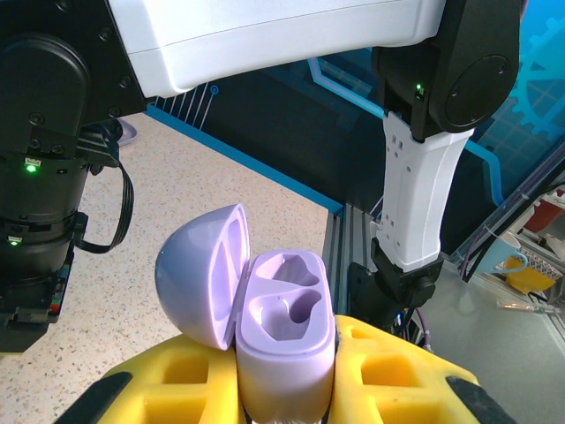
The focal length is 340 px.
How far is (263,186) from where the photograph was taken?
67.9cm

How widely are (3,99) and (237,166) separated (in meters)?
0.55

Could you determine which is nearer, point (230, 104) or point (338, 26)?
point (338, 26)

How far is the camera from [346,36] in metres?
0.20

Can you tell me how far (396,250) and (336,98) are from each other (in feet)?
1.28

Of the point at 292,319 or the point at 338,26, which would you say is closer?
the point at 292,319

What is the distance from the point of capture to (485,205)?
72.8 centimetres

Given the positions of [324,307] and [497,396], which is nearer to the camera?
[324,307]

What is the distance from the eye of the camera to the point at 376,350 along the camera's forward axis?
7.0 centimetres

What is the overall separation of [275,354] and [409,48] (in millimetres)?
250

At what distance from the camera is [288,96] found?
694mm

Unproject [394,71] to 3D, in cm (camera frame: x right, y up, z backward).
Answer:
(8.6, 10.8, -26.4)

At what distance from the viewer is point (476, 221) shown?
2.459 ft

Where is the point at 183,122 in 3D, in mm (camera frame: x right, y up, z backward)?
(-219, 197, -758)

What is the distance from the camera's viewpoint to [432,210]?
1.145ft

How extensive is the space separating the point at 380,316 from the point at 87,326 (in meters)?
0.36

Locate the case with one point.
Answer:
[284, 331]

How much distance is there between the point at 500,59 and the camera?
0.729ft
